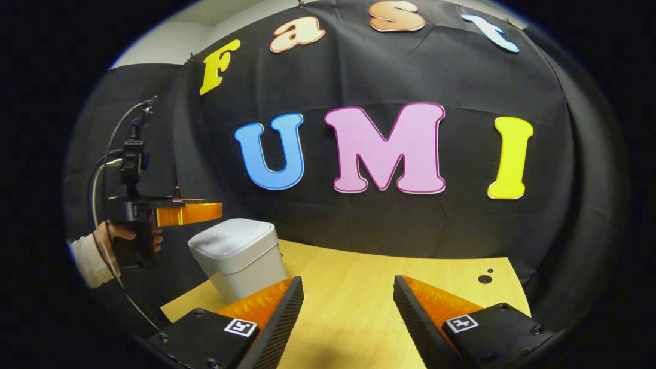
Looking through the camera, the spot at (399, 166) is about 55.6 cm away.
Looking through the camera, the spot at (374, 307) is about 41.7 cm away.
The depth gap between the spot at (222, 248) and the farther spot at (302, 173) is 36.3 cm.
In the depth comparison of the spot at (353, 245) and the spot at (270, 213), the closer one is the spot at (353, 245).
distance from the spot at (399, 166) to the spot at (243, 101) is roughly 71.7 cm
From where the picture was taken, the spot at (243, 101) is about 71.9 cm away.
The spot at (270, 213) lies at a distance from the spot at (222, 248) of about 50.9 cm.
